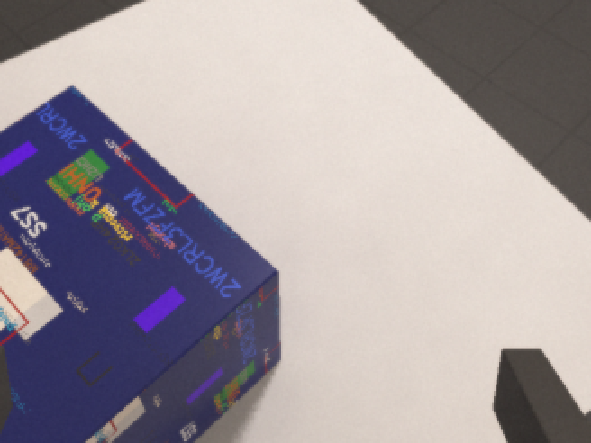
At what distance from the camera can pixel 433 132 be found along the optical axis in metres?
0.356

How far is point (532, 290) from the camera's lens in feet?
1.031

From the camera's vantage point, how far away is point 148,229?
0.790 feet

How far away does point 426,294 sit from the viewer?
31.3 cm

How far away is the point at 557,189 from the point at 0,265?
23.5cm

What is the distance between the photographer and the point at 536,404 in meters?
0.145

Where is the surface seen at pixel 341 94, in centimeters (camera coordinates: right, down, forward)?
(2.2, -6.2, 36.8)

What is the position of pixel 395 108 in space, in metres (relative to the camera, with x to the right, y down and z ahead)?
(0.048, -0.054, 0.364)

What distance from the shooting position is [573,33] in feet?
1.284

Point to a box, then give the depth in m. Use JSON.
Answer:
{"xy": [71, 307], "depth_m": 0.227}

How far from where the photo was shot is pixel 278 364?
11.68 inches

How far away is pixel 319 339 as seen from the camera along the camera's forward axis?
11.90 inches
